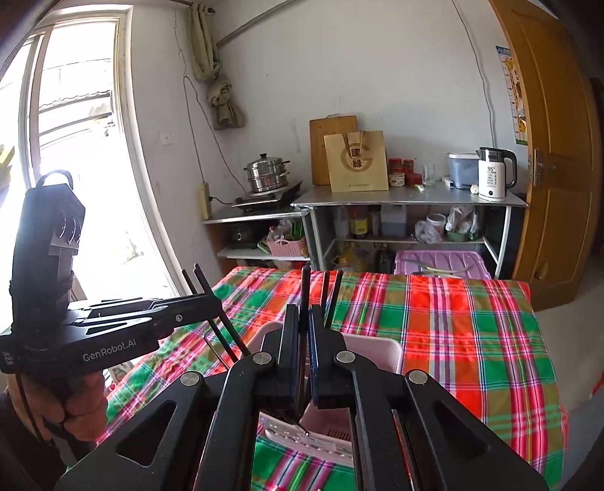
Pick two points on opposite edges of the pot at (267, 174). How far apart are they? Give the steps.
True size ≈ 23.2 cm
Edge pixels: (247, 177), (285, 167)
Size in pixels = √((285 - 247)² + (177 - 167)²) = 39 px
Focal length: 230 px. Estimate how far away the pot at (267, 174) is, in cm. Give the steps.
Distance from the camera = focal length · true size / size in pixels = 230 · 23.2 / 39 = 136.8 cm
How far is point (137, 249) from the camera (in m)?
3.17
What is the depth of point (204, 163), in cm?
136.3
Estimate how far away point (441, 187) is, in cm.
105.2
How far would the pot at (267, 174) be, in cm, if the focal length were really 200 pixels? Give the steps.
Distance from the camera = focal length · true size / size in pixels = 200 · 23.2 / 39 = 119.0 cm
